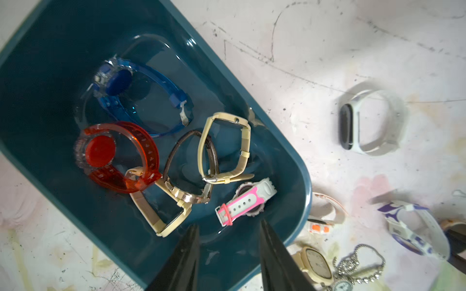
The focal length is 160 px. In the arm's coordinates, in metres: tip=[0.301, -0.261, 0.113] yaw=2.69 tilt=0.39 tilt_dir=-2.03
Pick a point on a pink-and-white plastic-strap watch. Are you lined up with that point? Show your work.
Pink-and-white plastic-strap watch: at (245, 200)
Where the gripper would land: (229, 181)
Gap right in the image ~ 0.016 m
Gap up in the image ~ -0.005 m
Image right, in the arm's axes = (cos(yaw), sin(yaw)) = (cos(2.69), sin(2.69)) = (-0.900, 0.436)
Image up, in the arm's axes = (-sin(yaw), cos(yaw)) = (-0.436, -0.900)
Move = gap right * image right + gap up * image up = 0.016 * (-0.900, 0.436) + (-0.005) * (-0.436, -0.900) = (-0.012, 0.011) m
New position = tip + move = (0.301, -0.261) + (-0.012, 0.011) = (0.289, -0.250) m
Length of the move = sqrt((-0.012)**2 + 0.011**2) = 0.016 m
Lined up (within 0.02 m)? 0.016 < 0.02, so yes
